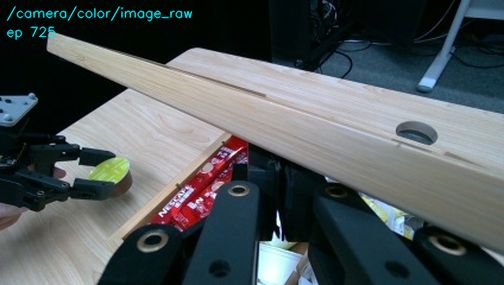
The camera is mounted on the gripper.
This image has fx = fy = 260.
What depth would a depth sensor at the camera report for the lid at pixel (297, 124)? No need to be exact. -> Around 0.07 meters
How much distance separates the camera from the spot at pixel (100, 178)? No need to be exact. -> Around 0.31 meters
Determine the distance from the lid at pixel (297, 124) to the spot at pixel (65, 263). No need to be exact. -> Around 0.36 meters
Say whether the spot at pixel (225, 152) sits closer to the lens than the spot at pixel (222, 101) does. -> No
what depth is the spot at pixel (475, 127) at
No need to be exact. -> Around 0.34 meters
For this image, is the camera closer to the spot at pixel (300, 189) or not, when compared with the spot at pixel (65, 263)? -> Yes
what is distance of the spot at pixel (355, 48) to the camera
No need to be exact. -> Around 1.76 meters
